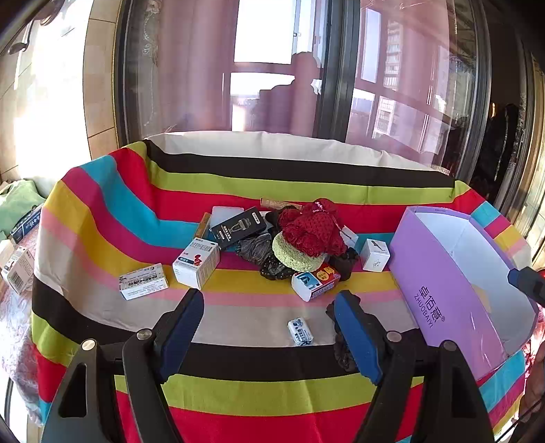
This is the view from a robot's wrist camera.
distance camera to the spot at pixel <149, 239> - 34.3 centimetres.
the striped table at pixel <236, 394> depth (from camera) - 16.9 centimetres.
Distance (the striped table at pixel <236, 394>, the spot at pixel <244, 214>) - 25.6 centimetres.
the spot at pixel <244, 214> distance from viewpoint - 33.9 centimetres.
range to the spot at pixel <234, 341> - 22.5 centimetres.
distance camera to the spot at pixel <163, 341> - 6.4 centimetres.
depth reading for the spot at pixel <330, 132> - 42.5 centimetres.
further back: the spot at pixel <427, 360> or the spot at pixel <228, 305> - The spot at pixel <228, 305>.
